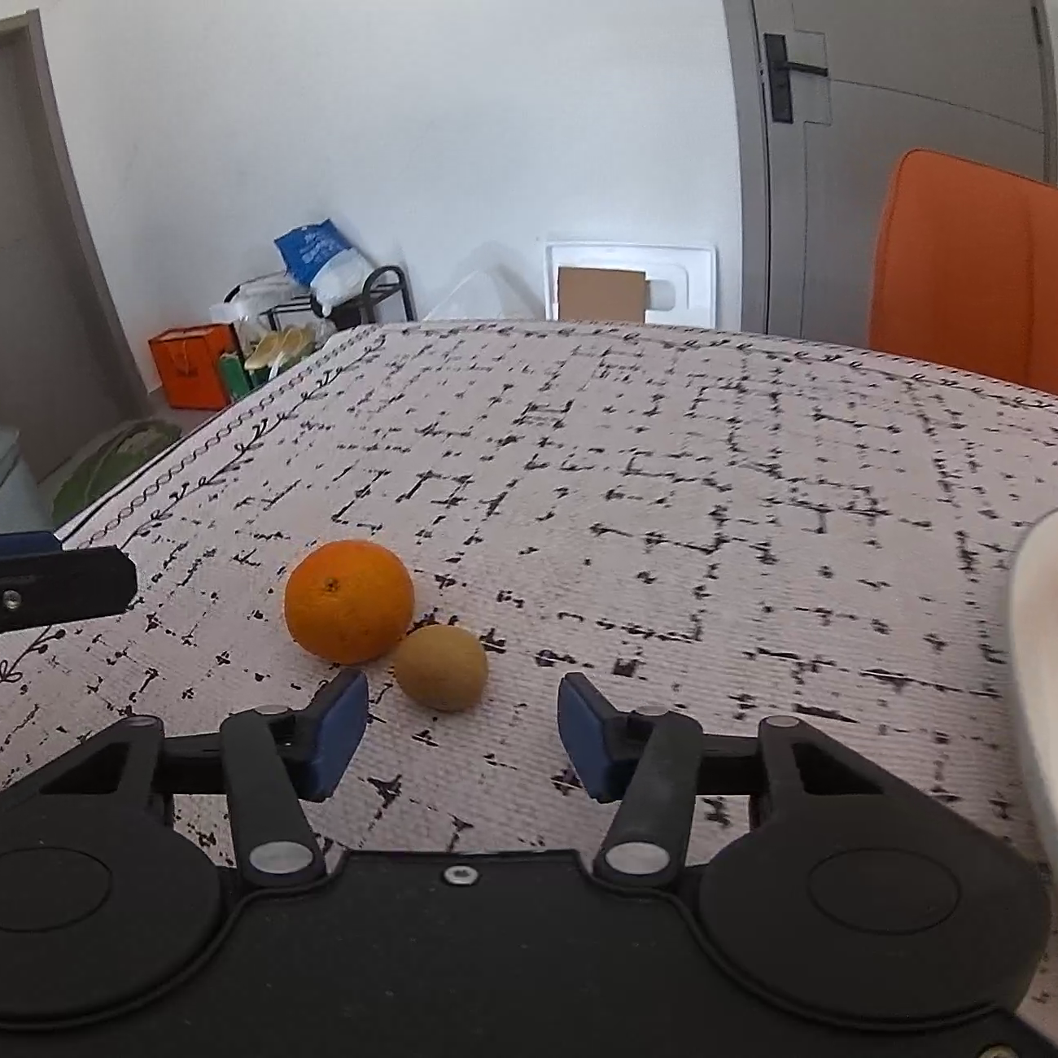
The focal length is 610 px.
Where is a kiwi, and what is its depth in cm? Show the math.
Pixel: (441, 668)
Edge pixels: (392, 668), (488, 668)
Size in pixels = 488 − 392 = 96 px
Real size ≈ 2.9 cm
Depth = focal length × real size ÷ size in pixels = 610 × 2.9 ÷ 96 = 18.4 cm
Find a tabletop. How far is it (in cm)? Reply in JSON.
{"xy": [729, 505], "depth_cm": 22.9}
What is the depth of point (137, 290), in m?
2.236
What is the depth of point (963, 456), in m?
0.225
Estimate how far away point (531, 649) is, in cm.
19.4
